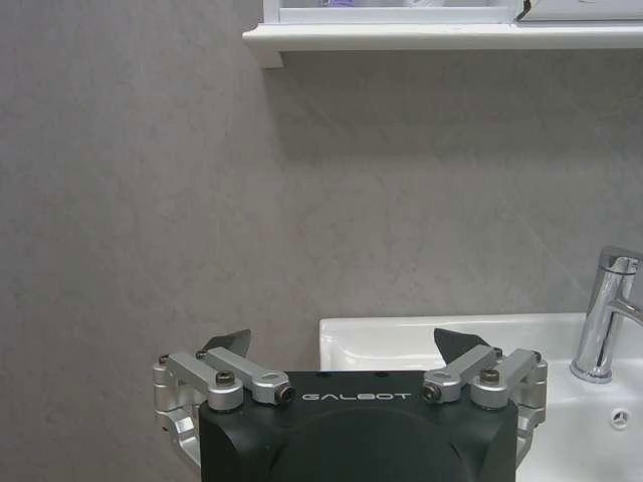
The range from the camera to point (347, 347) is 58.9 cm.
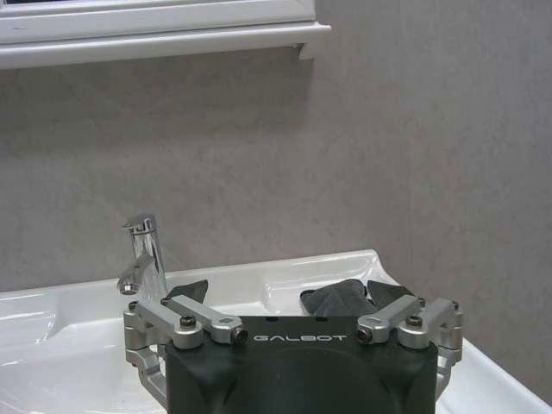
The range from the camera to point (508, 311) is 70.4 cm.
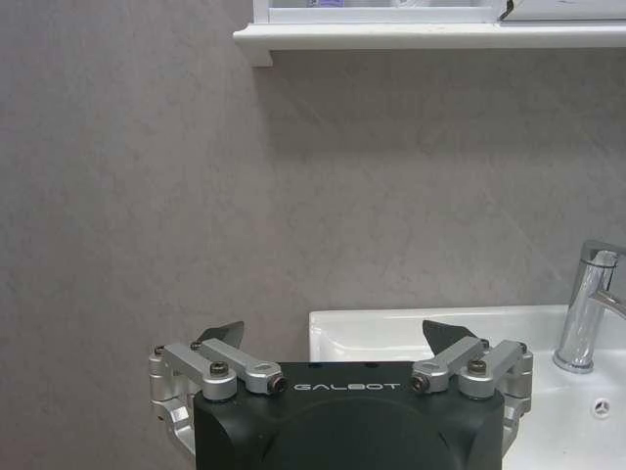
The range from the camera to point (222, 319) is 62.3 cm.
